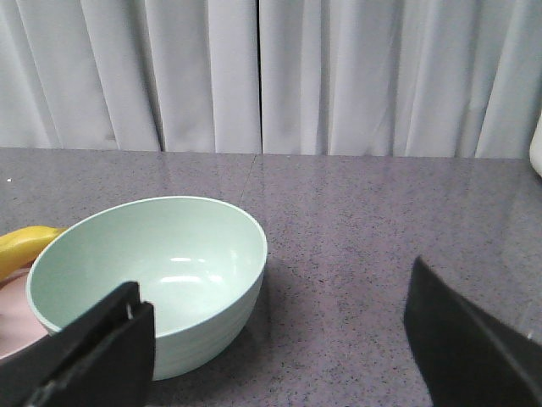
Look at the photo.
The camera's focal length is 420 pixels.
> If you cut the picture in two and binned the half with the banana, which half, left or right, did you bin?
Left
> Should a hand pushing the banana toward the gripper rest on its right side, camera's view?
No
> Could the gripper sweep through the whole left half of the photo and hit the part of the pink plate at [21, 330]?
Yes
